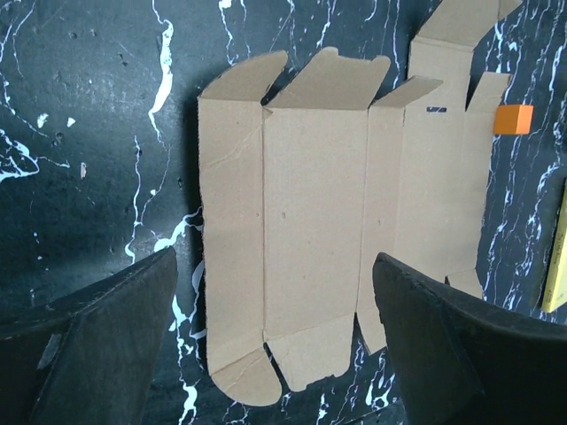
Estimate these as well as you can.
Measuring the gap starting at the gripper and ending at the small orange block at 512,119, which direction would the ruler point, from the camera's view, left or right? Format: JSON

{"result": "right"}

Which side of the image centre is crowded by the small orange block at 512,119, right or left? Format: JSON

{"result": "right"}

